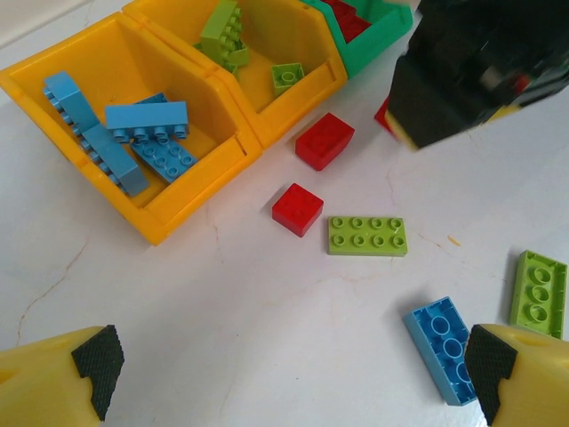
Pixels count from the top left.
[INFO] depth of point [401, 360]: 0.252 m.
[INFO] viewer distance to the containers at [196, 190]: 0.275 m.
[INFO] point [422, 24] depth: 0.188 m.
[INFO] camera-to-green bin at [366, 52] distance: 0.355 m.
